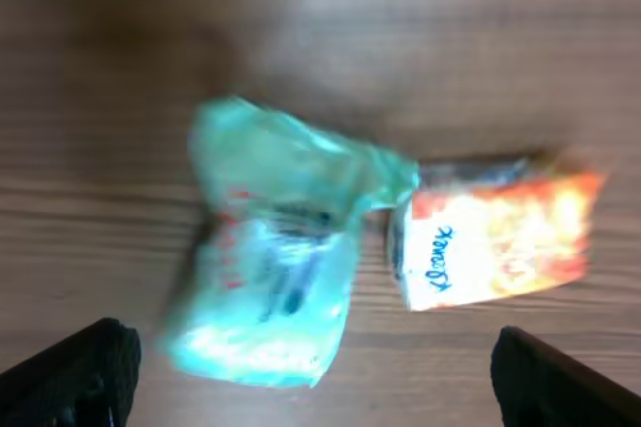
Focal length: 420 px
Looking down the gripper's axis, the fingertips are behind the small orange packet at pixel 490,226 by 7.3 cm.
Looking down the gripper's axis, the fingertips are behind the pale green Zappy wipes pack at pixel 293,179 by 6.1 cm.
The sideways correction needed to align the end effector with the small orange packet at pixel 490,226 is 7.2 cm right.
